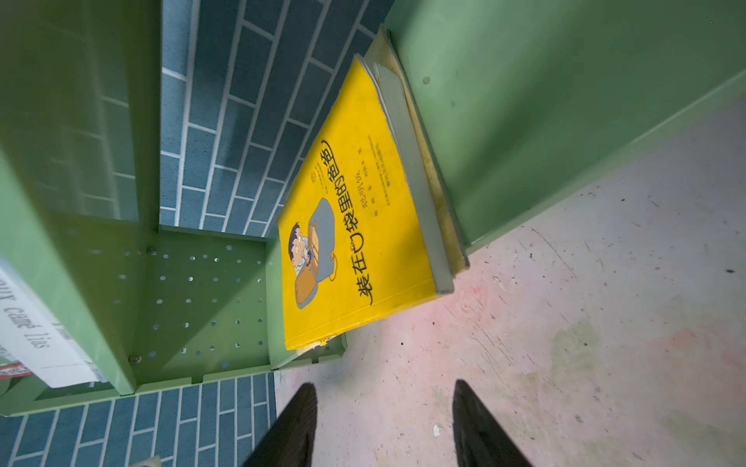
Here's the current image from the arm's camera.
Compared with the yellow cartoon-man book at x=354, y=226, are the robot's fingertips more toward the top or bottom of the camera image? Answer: Bottom
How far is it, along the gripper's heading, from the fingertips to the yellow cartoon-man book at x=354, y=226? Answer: 10.8 cm
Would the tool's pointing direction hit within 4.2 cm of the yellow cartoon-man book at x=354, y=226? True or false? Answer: True
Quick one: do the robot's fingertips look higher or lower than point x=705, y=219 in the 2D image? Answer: Lower
